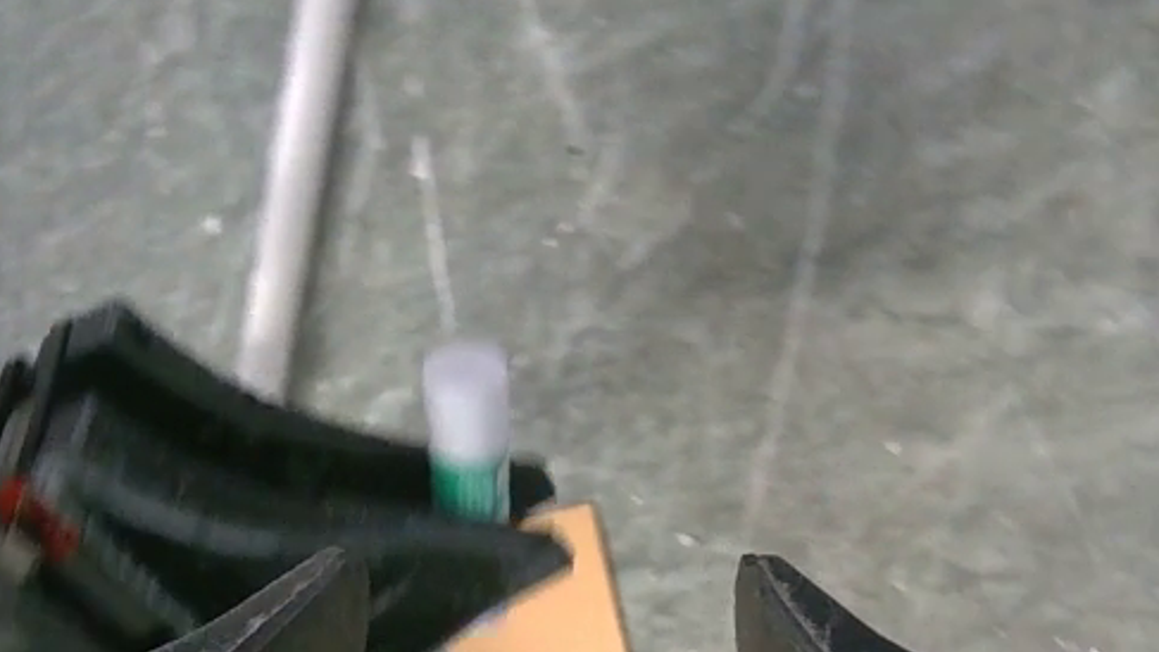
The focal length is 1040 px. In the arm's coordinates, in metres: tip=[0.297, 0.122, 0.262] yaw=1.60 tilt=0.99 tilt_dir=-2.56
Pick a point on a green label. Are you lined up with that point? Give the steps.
Green label: at (472, 489)
Where the gripper would land, going straight down: (1047, 456)
Error right in the picture ≈ -0.082 m
Error up in the picture ≈ 0.000 m
Picture right, in the arm's axes = (cos(yaw), sin(yaw)) = (cos(1.60), sin(1.60)) = (-0.029, 1.000)
Picture up, in the arm's axes = (-sin(yaw), cos(yaw)) = (-1.000, -0.029)
Move = error right * picture right + error up * picture up = -0.082 * (-0.029, 1.000) + 0.000 * (-1.000, -0.029) = (0.002, -0.082) m
New position = tip + move = (0.297, 0.122) + (0.002, -0.082) = (0.299, 0.040) m
Length of the move = sqrt(0.002^2 + (-0.082)^2) = 0.082 m
Lined up (within 0.02 m)? 0.082 >= 0.02, so no
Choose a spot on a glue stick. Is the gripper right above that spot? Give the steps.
Glue stick: at (465, 374)
Where the gripper would land, going straight down: (1047, 456)
Error right in the picture ≈ -0.075 m
Error up in the picture ≈ 0.028 m
Picture right, in the arm's axes = (cos(yaw), sin(yaw)) = (cos(1.60), sin(1.60)) = (-0.029, 1.000)
Picture up, in the arm's axes = (-sin(yaw), cos(yaw)) = (-1.000, -0.029)
Move = error right * picture right + error up * picture up = -0.075 * (-0.029, 1.000) + 0.028 * (-1.000, -0.029) = (-0.026, -0.076) m
New position = tip + move = (0.297, 0.122) + (-0.026, -0.076) = (0.271, 0.046) m
Length of the move = sqrt((-0.026)^2 + (-0.076)^2) = 0.080 m
Lined up (within 0.02 m)? 0.080 >= 0.02, so no
